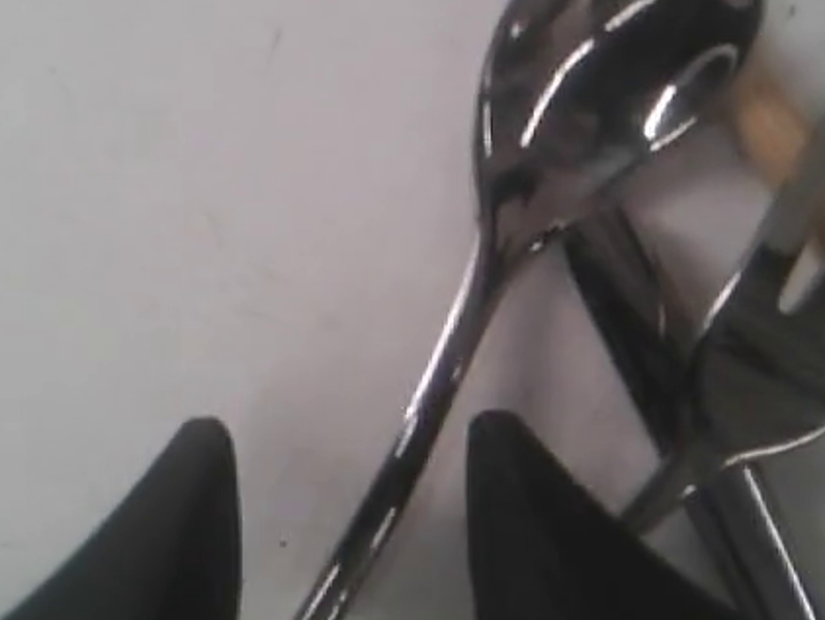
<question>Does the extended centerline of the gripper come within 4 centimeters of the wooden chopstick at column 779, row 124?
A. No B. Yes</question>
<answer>A.</answer>
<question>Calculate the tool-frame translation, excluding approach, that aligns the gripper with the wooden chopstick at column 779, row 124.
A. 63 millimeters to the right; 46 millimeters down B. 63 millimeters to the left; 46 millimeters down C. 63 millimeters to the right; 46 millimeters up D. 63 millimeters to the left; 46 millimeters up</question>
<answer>C.</answer>
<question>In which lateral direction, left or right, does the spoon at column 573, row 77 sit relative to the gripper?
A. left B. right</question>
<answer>B.</answer>
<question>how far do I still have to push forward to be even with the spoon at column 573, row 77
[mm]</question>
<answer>31 millimeters.</answer>
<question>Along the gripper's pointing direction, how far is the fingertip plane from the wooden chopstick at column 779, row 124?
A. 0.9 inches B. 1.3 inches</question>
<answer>B.</answer>
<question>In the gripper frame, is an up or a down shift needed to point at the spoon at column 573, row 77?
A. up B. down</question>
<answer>A.</answer>
